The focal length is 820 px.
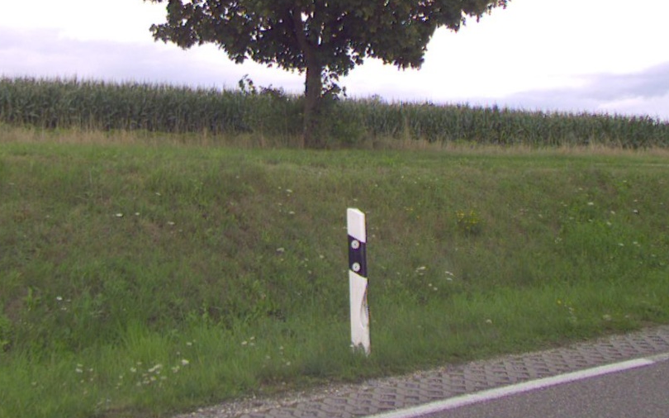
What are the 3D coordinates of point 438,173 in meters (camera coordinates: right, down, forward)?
(1.28, -0.44, 10.72)

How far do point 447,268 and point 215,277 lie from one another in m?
2.67

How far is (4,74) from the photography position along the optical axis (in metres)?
27.5

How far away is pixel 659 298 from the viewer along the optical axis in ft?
26.8

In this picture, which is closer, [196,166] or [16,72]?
[196,166]

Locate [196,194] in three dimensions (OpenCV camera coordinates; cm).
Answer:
(-147, -14, 857)

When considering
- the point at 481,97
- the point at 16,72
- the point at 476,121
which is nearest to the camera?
the point at 16,72

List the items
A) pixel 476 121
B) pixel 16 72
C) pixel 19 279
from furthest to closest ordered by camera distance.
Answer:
pixel 476 121 > pixel 16 72 > pixel 19 279

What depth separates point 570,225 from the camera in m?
10.7

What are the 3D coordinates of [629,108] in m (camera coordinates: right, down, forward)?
(12.95, -4.36, 38.63)

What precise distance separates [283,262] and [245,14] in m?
9.37

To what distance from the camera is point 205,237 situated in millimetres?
8107

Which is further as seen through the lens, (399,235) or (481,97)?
(481,97)

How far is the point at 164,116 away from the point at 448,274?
19.3 m

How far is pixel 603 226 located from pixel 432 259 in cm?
283

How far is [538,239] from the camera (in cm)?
1019

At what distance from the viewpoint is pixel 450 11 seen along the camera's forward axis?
17.1 m

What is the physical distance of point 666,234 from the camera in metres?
11.2

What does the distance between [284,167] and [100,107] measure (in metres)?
17.2

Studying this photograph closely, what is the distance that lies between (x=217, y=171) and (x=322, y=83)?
28.1 ft

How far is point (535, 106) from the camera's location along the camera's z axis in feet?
127

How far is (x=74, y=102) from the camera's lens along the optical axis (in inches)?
990
